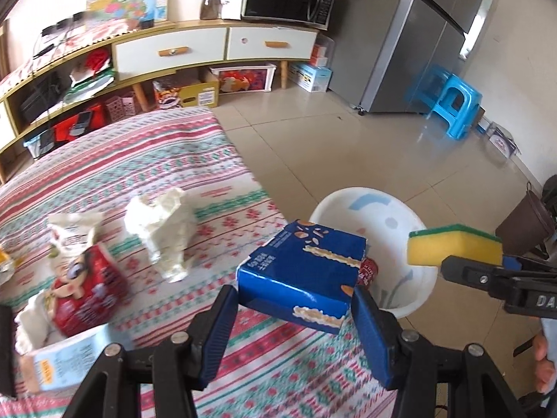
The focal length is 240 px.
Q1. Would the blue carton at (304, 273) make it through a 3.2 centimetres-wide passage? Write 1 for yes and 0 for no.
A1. 0

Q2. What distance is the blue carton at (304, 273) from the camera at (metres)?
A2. 0.116 metres

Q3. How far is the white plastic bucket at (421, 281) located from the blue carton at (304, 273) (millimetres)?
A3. 257 millimetres

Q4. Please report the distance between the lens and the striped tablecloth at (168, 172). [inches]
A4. 10.4 inches

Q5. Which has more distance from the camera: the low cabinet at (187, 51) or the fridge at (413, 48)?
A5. The fridge

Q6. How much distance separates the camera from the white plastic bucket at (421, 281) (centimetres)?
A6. 29.8 centimetres

